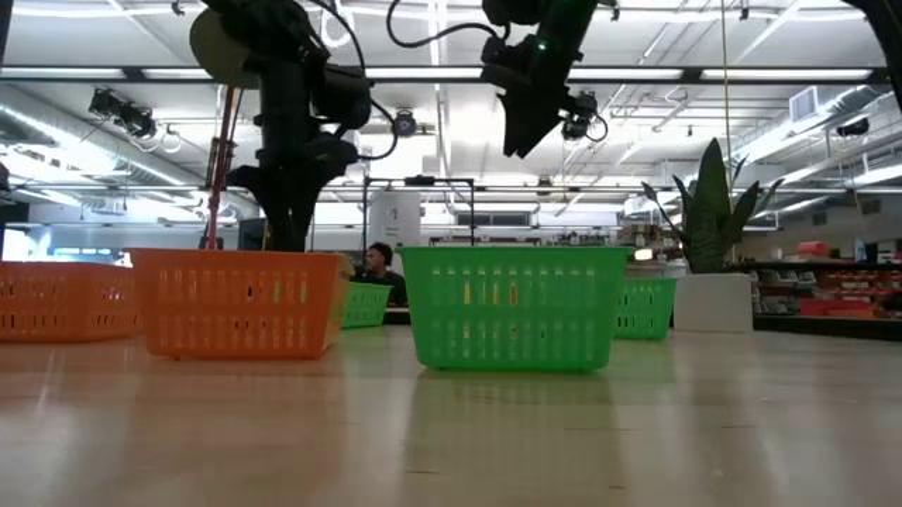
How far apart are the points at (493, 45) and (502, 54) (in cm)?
1.5
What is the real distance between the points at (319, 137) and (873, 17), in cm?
55.2
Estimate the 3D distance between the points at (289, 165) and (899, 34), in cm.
61.6
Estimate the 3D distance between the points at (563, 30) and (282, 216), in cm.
39.8
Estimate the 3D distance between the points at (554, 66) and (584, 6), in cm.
7.0
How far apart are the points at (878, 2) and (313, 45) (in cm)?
57.2
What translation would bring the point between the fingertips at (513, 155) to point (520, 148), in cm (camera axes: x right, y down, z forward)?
1.1, -1.1, 0.7
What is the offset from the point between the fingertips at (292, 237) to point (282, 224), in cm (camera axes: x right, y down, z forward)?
-1.6, -1.6, 1.1
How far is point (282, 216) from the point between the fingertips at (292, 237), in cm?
3.4
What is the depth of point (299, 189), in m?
0.520
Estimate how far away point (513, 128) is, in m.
0.580
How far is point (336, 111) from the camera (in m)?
0.582
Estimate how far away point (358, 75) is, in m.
0.610
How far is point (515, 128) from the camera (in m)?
0.578
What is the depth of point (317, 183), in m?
0.540
